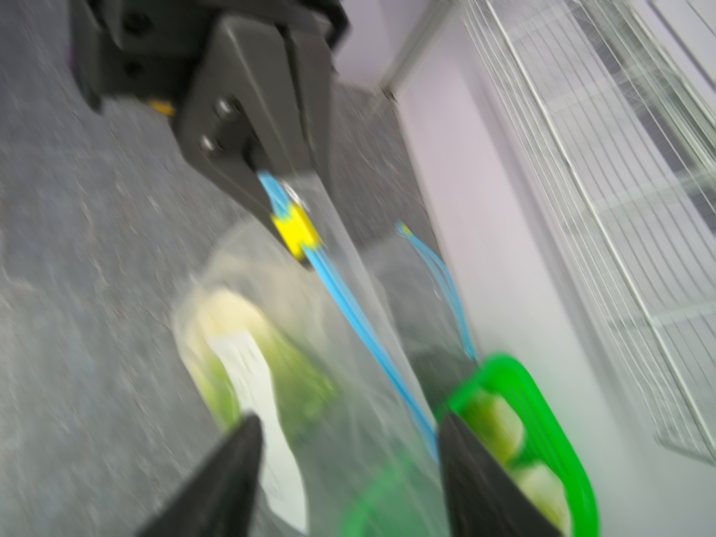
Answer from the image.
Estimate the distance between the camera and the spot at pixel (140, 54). 9.7 cm
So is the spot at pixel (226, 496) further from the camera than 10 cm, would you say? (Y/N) N
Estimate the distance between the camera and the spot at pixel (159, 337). 34.1 cm
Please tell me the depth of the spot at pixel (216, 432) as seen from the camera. 33.8 cm
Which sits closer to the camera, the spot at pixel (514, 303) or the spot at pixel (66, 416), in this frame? the spot at pixel (66, 416)
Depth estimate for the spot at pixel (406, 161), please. 69.4 cm
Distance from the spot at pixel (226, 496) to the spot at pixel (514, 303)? 56.4 cm
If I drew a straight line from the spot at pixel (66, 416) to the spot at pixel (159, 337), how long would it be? 9.7 cm
